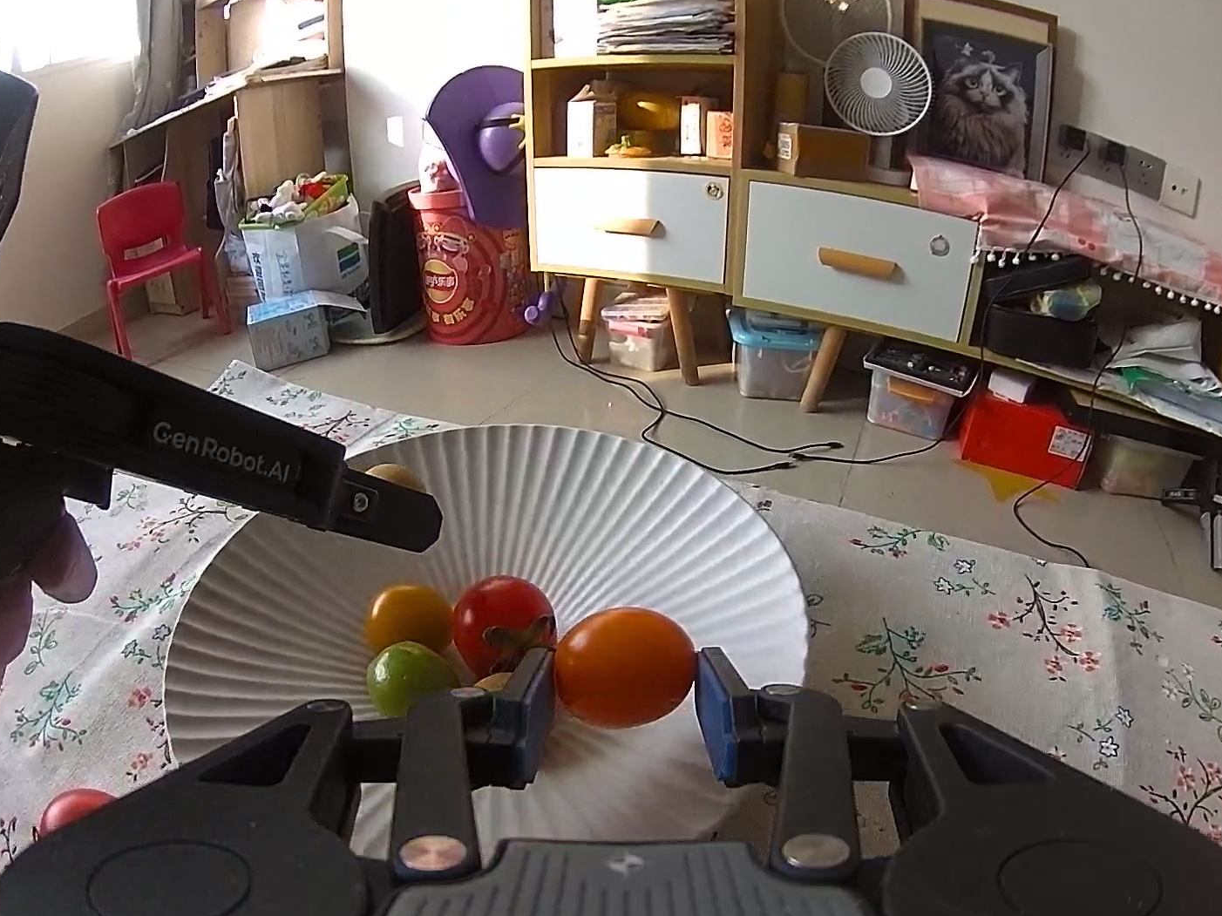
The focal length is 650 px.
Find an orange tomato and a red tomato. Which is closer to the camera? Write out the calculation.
Orange tomato: pixel (625, 667), depth ~ 13.4 cm
Red tomato: pixel (503, 623), depth ~ 19.4 cm
Comparison: 13.4 < 19.4
Closer to the camera: orange tomato
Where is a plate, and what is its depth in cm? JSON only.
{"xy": [647, 512], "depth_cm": 24.9}
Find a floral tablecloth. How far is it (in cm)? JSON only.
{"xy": [1021, 645], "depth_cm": 22.3}
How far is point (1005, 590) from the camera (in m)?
0.247
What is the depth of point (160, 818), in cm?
5.0
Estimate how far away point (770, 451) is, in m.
0.991
